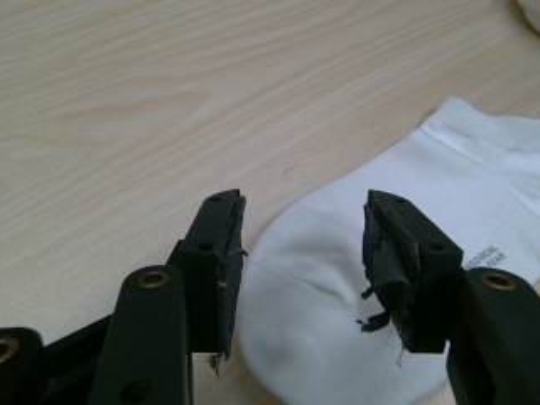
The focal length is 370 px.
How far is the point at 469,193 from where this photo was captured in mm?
166

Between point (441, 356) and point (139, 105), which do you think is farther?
point (139, 105)

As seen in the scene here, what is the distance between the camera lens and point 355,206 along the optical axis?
0.509 feet

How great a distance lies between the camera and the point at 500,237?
156mm

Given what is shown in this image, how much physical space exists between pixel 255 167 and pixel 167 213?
4.3 cm

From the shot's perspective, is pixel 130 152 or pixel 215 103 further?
pixel 215 103

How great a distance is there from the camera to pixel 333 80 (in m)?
0.198

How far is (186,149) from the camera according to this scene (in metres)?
0.163

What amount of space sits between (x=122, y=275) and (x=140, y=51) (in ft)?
0.409

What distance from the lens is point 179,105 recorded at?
0.578 ft

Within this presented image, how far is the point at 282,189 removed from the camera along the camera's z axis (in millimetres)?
157

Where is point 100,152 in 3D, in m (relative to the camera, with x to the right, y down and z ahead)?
(-0.073, -0.021, 0.158)

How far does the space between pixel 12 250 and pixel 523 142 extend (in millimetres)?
236

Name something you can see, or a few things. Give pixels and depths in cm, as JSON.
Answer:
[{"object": "flat sock", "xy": [444, 188], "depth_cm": 16.6}]

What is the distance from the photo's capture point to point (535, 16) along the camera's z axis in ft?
0.774

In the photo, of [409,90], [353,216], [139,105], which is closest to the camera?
[353,216]

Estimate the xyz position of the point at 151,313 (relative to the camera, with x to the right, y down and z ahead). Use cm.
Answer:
(-1.9, 1.8, 5.8)

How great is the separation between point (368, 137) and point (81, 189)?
0.427 ft
